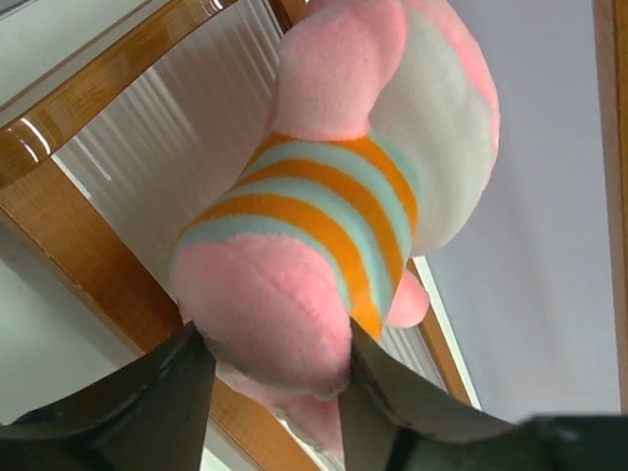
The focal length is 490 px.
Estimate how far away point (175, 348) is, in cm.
11.1
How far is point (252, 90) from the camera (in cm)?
24.2
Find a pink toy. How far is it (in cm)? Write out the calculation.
Pixel: (366, 173)
Edge pixels: (241, 391), (445, 2)
Apparent size = √((445 − 241)² + (391 − 2)²) = 439 px
Real size ≈ 13.0 cm
Depth = focal length × real size / apparent size = 490 × 13.0 / 439 = 14.5 cm
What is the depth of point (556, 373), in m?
0.533
